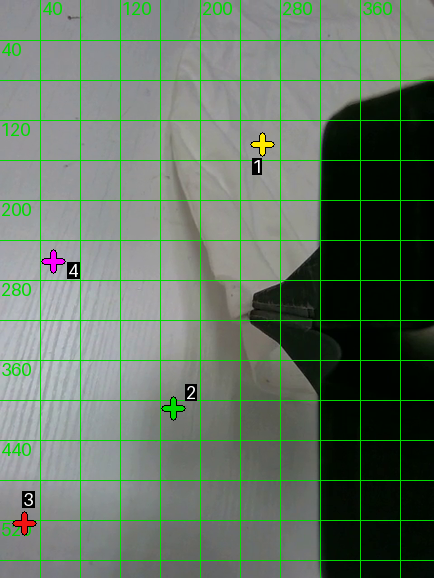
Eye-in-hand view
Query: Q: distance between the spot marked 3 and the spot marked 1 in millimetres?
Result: 261 mm
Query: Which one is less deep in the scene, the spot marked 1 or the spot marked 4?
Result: the spot marked 4
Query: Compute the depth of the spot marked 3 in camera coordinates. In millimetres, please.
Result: 150 mm
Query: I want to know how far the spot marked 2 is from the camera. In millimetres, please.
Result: 182 mm
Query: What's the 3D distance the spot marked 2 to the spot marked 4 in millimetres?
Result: 101 mm
